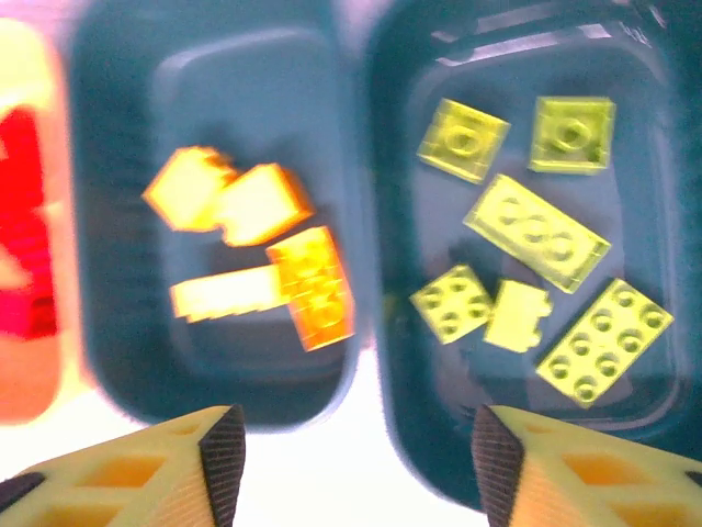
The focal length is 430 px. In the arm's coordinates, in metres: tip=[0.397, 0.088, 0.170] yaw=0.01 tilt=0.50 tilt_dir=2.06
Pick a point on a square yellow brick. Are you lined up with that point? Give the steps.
Square yellow brick: pixel (464, 137)
Spot straight below the gripper: (425, 323)
Gap right in the image ≈ 0.023 m
Gap up in the image ≈ 0.099 m
Image right, in the arm's axes = (cos(yaw), sin(yaw)) = (cos(0.01), sin(0.01)) = (1.000, 0.010)
Image up, in the arm's axes = (-sin(yaw), cos(yaw)) = (-0.010, 1.000)
Move = gap right × image right + gap up × image up = 0.023 × (1.000, 0.010) + 0.099 × (-0.010, 1.000) = (0.022, 0.099) m
Goal = tip + move = (0.397, 0.088) + (0.022, 0.099) = (0.419, 0.187) m
Length of the move = √(0.022² + 0.099²) = 0.101 m
Lined up (within 0.02 m)? 0.101 ≥ 0.02, so no
